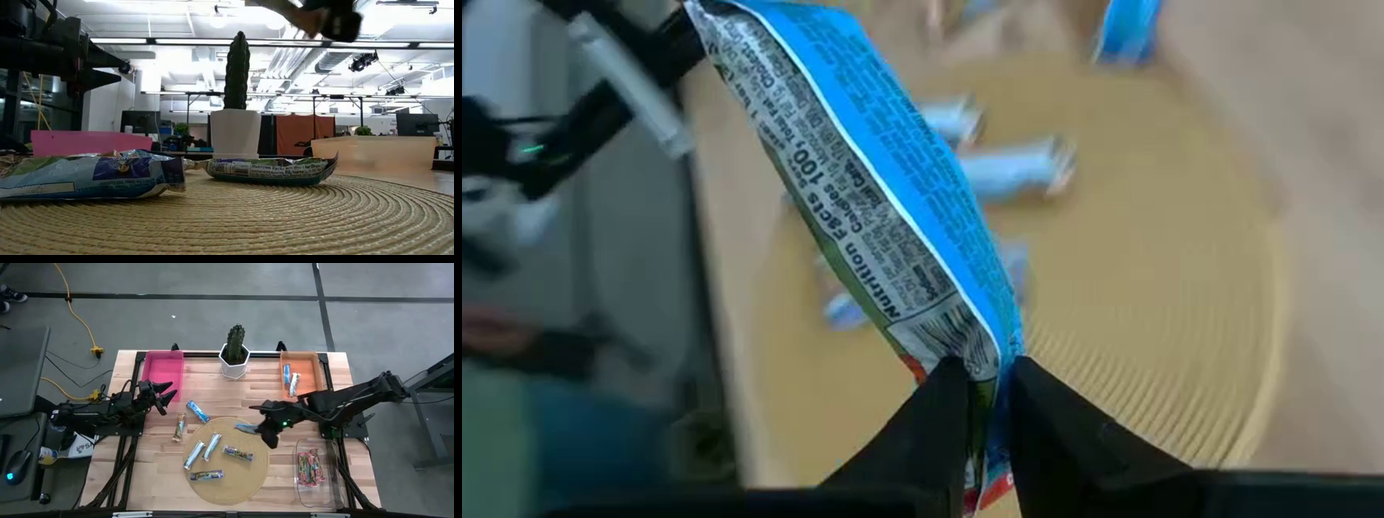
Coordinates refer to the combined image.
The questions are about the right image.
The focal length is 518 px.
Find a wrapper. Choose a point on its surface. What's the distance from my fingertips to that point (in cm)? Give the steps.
Where the fingertips would meet: pixel (983, 375), depth: about 10.9 cm
Wrapper: pixel (853, 176), depth: about 9.5 cm
Ahead = object depth - fingertip depth = 9.5 - 10.9 = -1.4 cm
Right of the fingertips: about -2.5 cm
Down from the fingertips: about -3.9 cm
Total distance = sqrt(ahead^2 + right^2 + down^2) = sqrt((-1.4)^2 + (-2.5)^2 + (-3.9)^2) = 4.8 cm
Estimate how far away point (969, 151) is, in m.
0.373
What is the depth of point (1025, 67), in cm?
37.0
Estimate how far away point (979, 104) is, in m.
0.381
